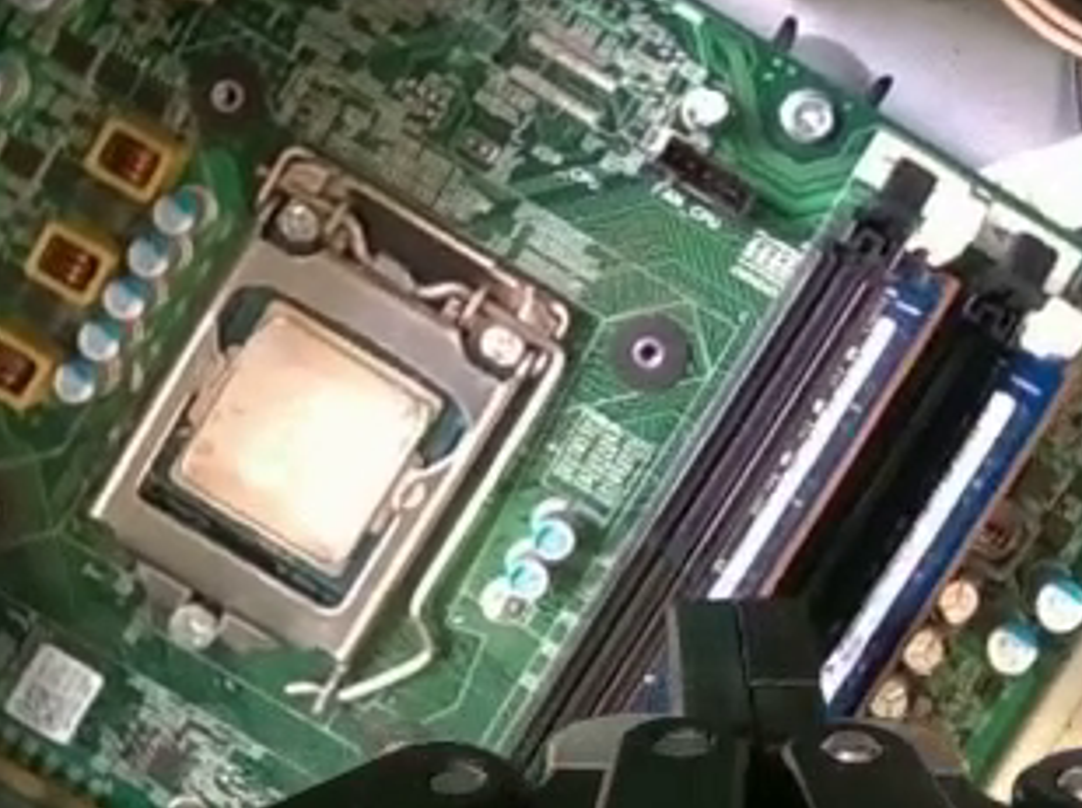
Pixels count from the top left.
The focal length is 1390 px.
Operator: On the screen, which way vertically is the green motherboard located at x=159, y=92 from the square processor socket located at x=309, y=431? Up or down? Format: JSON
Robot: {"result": "up"}
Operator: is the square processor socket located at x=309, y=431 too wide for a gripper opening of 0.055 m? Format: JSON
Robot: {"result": false}
